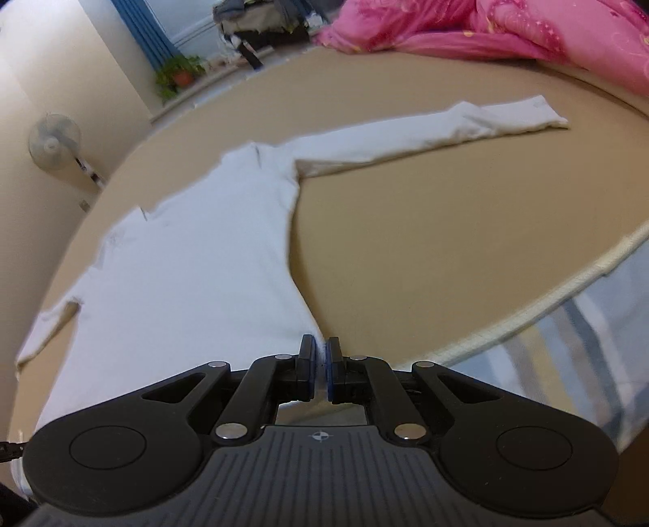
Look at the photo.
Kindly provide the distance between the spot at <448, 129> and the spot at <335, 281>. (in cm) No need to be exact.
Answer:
29
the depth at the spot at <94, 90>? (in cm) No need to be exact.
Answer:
140
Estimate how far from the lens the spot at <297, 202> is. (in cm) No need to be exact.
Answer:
41
